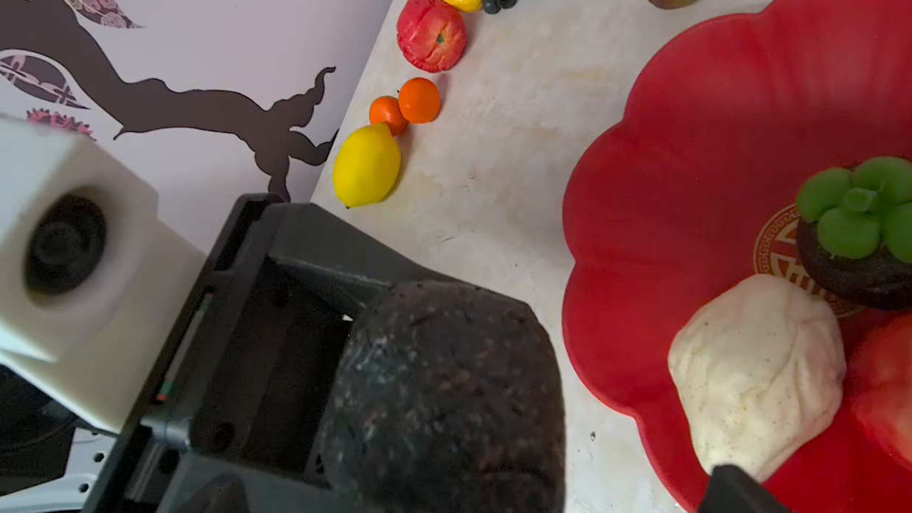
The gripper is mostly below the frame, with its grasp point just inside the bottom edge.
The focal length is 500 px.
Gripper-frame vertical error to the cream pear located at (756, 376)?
5.8 cm down
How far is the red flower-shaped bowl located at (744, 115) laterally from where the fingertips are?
15.5 cm right
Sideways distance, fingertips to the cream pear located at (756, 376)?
11.4 cm right
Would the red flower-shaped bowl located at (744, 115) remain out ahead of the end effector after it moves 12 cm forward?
yep
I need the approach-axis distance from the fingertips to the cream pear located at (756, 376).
approximately 9.4 cm
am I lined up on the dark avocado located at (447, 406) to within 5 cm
yep
